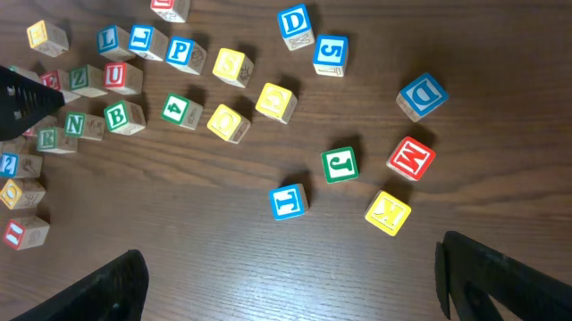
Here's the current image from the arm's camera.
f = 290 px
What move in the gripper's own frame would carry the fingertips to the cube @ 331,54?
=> Right by 4.5cm; up by 4.7cm; forward by 22.6cm.
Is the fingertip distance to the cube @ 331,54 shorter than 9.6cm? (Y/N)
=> N.
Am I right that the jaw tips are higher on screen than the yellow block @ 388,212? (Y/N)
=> N.
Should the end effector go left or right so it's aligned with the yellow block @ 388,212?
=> Right.
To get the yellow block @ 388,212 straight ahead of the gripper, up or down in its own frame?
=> Down.
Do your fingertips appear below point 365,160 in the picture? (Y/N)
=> Y.
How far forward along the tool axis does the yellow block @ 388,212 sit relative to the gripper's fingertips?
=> 14.5cm.
